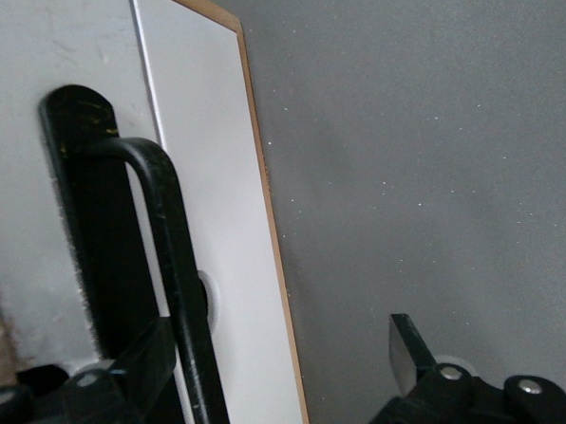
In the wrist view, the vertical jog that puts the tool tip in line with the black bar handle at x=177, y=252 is five centimetres up.
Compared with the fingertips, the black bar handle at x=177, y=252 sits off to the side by three centimetres to the left.
